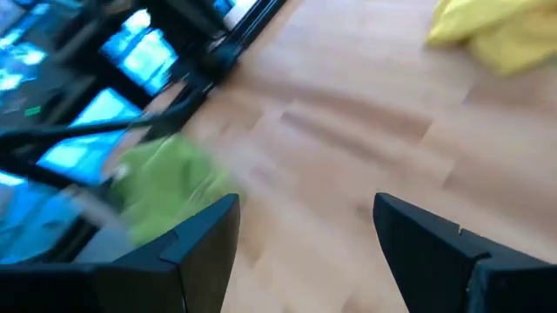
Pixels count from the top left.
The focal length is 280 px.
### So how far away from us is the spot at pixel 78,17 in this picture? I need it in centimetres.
Its depth is about 85.4 cm.

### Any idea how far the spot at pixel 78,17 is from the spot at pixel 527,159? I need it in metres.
approx 1.135 m

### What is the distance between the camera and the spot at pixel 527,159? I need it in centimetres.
30.7 cm.

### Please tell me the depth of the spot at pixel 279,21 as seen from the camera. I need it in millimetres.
Around 653 mm.

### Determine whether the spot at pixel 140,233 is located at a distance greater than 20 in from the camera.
Nope

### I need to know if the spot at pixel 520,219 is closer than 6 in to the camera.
Nope

